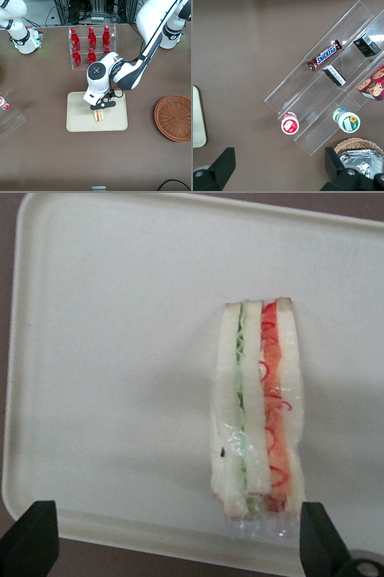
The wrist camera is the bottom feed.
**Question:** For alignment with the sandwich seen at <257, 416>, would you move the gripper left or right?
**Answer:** right

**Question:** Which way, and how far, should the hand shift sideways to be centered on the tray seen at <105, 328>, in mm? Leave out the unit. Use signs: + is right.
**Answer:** -64

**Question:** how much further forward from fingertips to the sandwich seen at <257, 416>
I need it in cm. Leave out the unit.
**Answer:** 7.9

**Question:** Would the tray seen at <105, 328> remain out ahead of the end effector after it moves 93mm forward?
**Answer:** Yep

